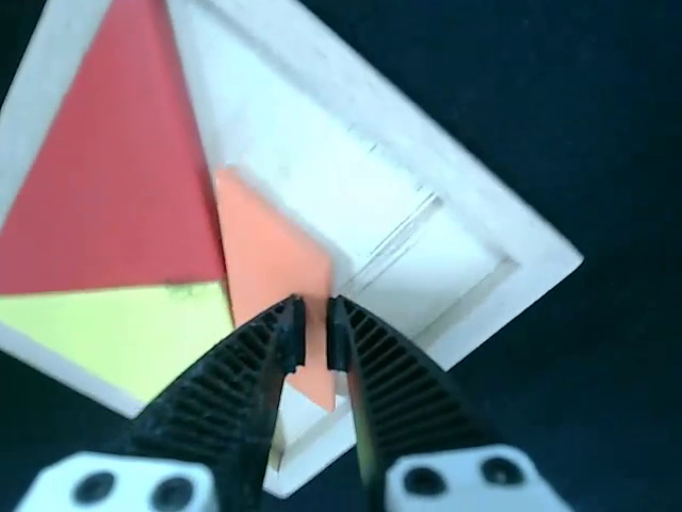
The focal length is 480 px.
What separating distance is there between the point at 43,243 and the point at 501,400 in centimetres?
13.2

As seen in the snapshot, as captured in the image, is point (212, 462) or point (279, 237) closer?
point (212, 462)

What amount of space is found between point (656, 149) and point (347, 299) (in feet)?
0.258

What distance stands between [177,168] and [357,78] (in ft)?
0.145

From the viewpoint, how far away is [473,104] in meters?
0.106

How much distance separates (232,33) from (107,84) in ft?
0.092

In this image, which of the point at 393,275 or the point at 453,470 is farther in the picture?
the point at 393,275

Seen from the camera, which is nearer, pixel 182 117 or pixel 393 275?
pixel 182 117

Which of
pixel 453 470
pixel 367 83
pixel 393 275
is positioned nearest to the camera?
pixel 453 470

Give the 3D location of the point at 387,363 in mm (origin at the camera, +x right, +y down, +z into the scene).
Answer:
(11, 25, 103)

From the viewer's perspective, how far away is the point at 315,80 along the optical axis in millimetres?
101

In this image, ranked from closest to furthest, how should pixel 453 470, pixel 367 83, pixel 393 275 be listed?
1. pixel 453 470
2. pixel 367 83
3. pixel 393 275

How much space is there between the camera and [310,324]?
0.428 ft

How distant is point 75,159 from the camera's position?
0.352ft

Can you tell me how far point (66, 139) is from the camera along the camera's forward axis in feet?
0.345

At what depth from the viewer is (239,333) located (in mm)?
109

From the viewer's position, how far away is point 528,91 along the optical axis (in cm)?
10.4

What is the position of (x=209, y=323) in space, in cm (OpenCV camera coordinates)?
(-3.4, 2.0, 13.0)

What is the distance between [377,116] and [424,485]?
0.071m

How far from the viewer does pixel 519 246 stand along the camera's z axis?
0.116 meters

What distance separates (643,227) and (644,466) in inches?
3.50

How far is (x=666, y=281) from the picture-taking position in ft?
0.409

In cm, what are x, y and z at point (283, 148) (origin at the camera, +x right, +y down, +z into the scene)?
(-1.2, -2.3, 11.0)
